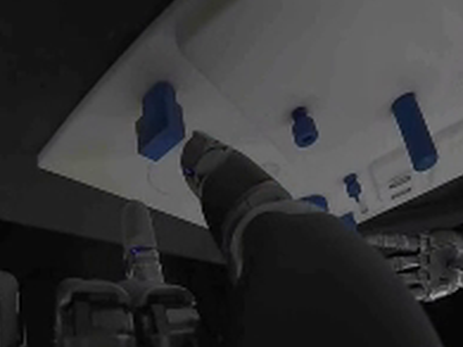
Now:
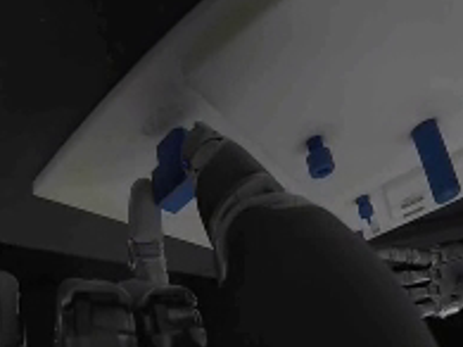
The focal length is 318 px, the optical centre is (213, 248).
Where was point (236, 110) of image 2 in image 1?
[226, 80]
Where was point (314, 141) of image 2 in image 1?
[299, 111]
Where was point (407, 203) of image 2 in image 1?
[394, 183]
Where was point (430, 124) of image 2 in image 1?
[409, 98]
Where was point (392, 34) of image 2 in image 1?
[366, 9]
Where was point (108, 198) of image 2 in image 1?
[106, 170]
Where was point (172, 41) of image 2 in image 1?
[168, 18]
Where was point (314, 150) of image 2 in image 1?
[298, 120]
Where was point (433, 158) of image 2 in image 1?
[413, 131]
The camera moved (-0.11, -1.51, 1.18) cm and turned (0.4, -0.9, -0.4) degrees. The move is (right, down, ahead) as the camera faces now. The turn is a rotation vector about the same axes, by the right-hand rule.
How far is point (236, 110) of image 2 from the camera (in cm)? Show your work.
Same point in image 1: (226, 80)
Lens distortion: too large to triangulate
Estimated depth ≈ 12.6 cm
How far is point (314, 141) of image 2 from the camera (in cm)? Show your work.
Same point in image 1: (299, 111)
Lens distortion: too large to triangulate
Estimated depth ≈ 15.1 cm
